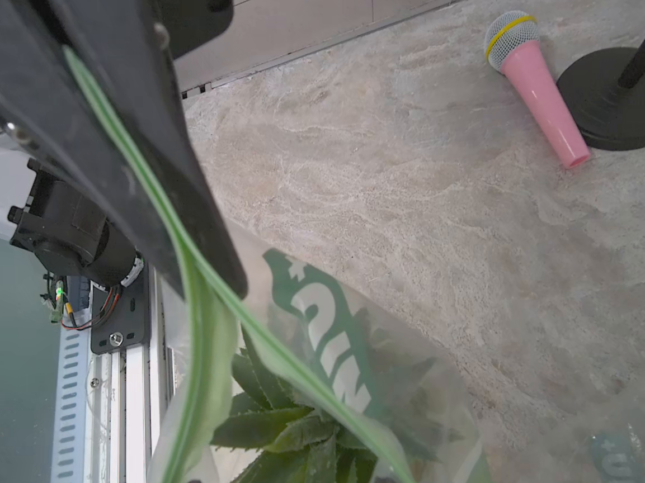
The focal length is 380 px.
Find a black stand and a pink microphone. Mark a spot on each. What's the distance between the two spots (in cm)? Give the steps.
Black stand: pixel (623, 88), depth ≈ 38.5 cm
Pink microphone: pixel (514, 56), depth ≈ 40.5 cm
Difference across the image ≈ 10.8 cm
Depth difference = 40.5 − 38.5 = 2.0 cm
Straight-line distance = √(difference across the image² + depth difference²) = √(10.8² + 2.0²) = 11.0 cm
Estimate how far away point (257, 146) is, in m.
0.502
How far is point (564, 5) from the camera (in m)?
0.458
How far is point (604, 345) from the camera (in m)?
0.327
